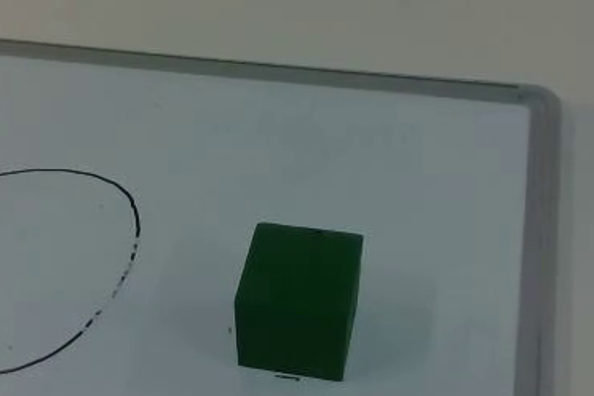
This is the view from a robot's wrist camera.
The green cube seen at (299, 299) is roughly 53 mm across.
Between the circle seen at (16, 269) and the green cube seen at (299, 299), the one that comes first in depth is the green cube.
